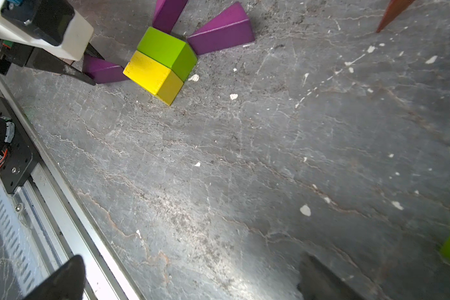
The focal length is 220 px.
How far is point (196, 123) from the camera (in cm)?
22.5
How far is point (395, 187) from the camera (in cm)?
14.8
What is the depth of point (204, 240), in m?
0.193
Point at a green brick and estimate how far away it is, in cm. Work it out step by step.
Location: (161, 47)
Edges: (144, 34), (193, 67)
Span in pixels = sqrt((193 - 144)**2 + (67 - 34)**2) = 59 px
Physical span ~ 6.5 cm
Depth = focal length * physical span / span in pixels = 220 * 6.5 / 59 = 24.2 cm
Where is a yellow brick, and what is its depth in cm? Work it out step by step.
Location: (144, 71)
Edges: (130, 60), (177, 92)
Span in pixels = sqrt((177 - 130)**2 + (92 - 60)**2) = 57 px
Physical span ~ 6.4 cm
Depth = focal length * physical span / span in pixels = 220 * 6.4 / 57 = 24.7 cm
